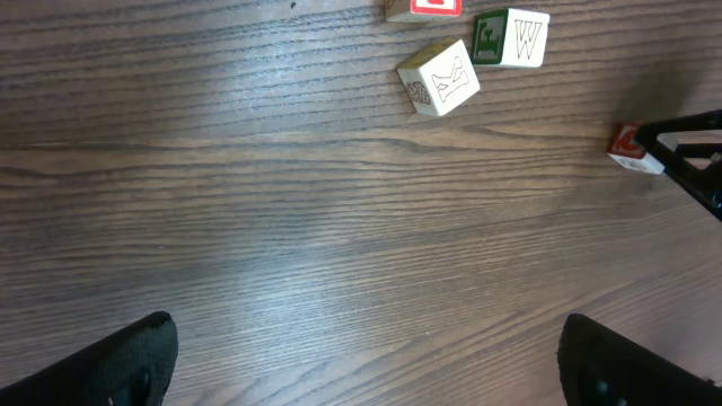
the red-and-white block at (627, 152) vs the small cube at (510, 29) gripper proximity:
small cube
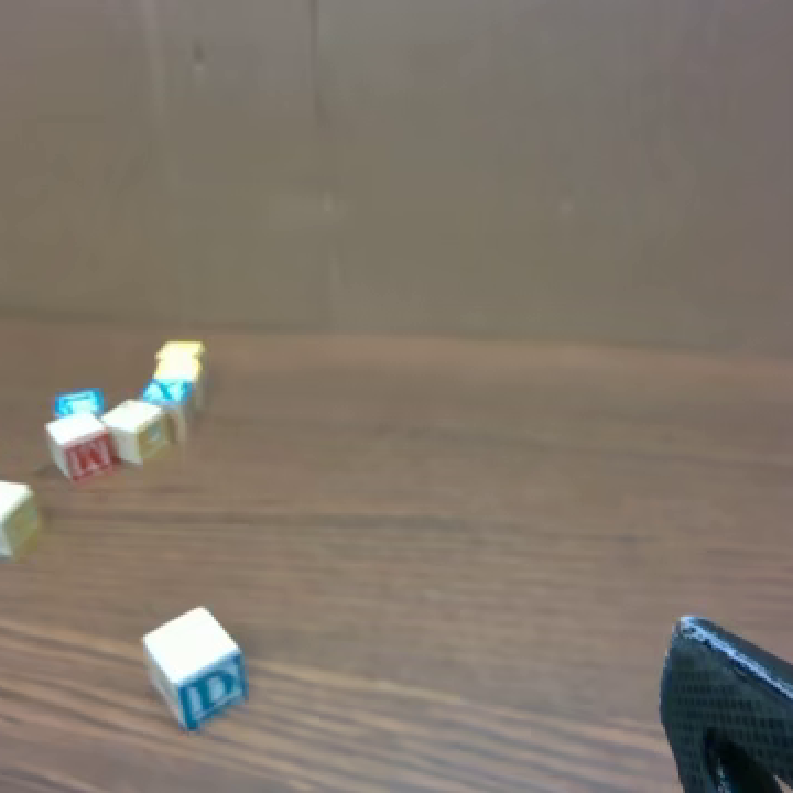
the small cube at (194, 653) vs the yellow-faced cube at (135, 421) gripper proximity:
small cube
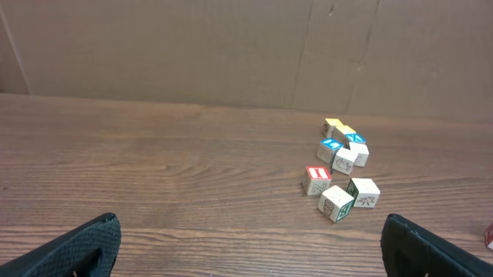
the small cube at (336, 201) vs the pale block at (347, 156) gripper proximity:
small cube
